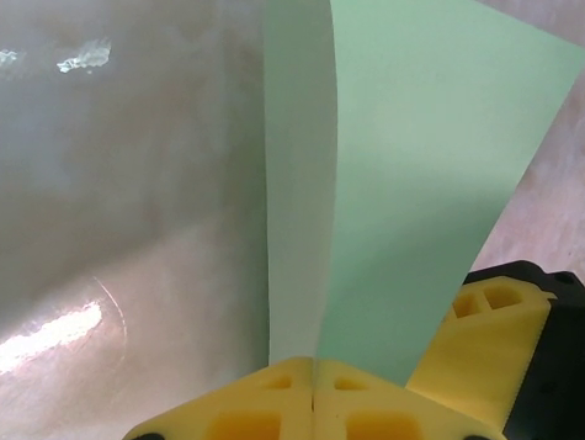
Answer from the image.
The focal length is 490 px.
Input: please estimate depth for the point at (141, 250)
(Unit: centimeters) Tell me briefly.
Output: The point at (141, 250) sits 11.8 centimeters from the camera.
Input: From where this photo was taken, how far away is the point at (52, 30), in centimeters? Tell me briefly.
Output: Relative to the camera, the point at (52, 30) sits at a depth of 9.4 centimeters.
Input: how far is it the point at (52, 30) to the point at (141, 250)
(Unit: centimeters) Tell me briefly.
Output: The distance separating the point at (52, 30) and the point at (141, 250) is roughly 5.1 centimeters.
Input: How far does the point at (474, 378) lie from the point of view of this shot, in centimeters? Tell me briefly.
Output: Along the camera's viewing axis, the point at (474, 378) is 14.2 centimeters out.
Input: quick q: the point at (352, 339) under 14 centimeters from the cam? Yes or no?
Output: Yes.
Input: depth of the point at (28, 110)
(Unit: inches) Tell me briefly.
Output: The point at (28, 110) has a depth from the camera of 3.7 inches.
